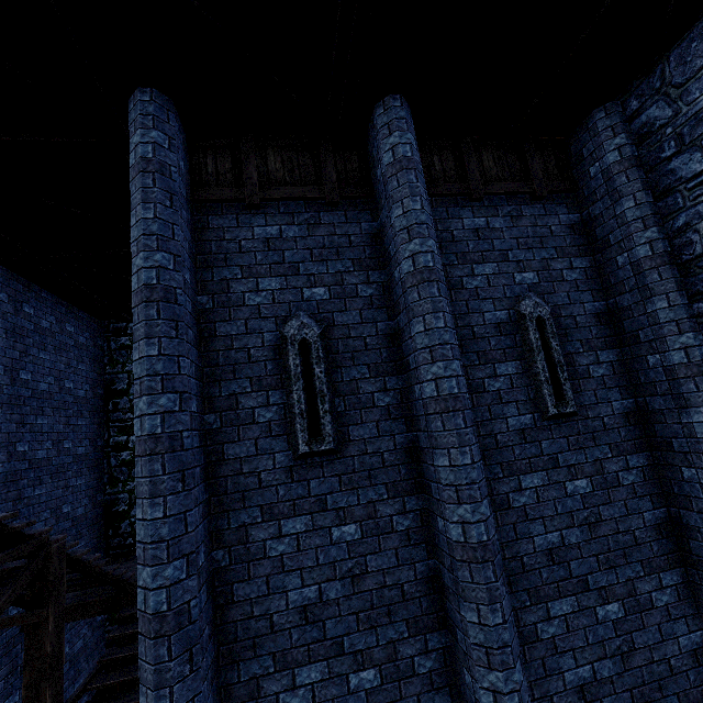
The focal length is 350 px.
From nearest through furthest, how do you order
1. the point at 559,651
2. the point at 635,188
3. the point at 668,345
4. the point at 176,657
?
1. the point at 176,657
2. the point at 559,651
3. the point at 668,345
4. the point at 635,188

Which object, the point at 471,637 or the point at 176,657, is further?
the point at 471,637

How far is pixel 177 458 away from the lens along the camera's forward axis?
335 cm

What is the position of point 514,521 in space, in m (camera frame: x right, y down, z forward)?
(2.08, 2.16, 4.47)

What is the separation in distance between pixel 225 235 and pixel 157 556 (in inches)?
146

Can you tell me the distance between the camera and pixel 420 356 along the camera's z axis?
4.05 metres

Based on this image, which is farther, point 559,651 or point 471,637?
point 559,651

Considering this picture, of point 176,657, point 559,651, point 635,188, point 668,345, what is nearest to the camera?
point 176,657

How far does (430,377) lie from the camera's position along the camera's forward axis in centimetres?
396

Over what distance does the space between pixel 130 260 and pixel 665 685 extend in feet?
37.1

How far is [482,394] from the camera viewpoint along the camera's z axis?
4.78 m

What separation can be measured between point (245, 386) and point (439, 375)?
2329 mm

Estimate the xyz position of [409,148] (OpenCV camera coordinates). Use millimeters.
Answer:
(731, -2568, 4453)

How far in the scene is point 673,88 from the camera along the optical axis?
4.55m

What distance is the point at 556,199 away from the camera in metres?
5.70

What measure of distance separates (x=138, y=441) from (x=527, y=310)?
508cm

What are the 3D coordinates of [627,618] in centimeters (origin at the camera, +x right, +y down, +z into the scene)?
(348, 337, 443)

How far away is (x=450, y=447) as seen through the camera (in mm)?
3756

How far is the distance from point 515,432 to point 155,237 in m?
4.96

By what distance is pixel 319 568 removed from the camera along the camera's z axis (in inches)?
158

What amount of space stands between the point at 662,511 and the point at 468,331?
361 centimetres

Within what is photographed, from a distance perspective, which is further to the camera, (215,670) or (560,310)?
(560,310)

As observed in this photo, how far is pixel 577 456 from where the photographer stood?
4.80m
